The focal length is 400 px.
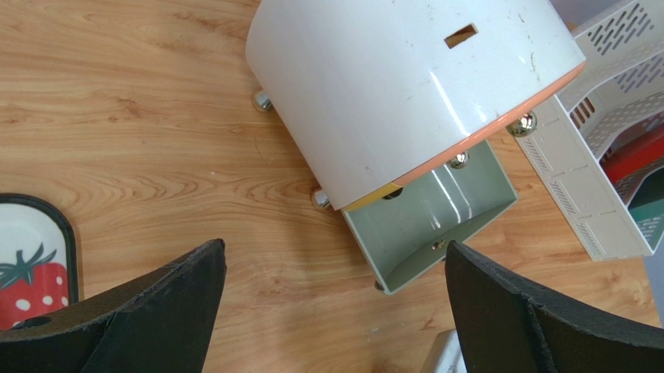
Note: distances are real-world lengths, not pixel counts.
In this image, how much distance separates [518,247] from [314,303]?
329mm

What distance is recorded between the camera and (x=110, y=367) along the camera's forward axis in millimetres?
73

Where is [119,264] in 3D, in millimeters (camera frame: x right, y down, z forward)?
(-186, 69, 344)

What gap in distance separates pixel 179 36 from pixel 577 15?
742 millimetres

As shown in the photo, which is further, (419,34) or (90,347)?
(419,34)

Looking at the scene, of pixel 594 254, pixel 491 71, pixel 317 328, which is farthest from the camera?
pixel 594 254

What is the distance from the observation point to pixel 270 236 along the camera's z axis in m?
0.410

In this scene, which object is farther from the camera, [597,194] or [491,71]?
[597,194]

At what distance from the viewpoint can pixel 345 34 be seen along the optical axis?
0.266 m

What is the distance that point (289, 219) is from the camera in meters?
0.424

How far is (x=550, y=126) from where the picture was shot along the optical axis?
571 mm

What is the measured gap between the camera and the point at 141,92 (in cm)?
39.2

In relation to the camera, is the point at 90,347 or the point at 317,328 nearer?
the point at 90,347

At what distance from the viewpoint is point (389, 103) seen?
0.256m

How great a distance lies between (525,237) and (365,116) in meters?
0.425

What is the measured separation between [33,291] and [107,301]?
296mm

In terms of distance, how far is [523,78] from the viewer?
250 millimetres

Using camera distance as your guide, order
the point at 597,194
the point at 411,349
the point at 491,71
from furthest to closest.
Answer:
1. the point at 597,194
2. the point at 411,349
3. the point at 491,71

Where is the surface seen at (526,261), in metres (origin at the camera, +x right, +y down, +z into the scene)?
(0.282, 0.109, 0.564)

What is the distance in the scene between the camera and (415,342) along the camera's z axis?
451 mm

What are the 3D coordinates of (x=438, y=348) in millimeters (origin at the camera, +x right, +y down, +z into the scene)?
(75, 115, 274)

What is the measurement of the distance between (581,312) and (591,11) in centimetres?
88.3

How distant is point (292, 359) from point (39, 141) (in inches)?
11.96
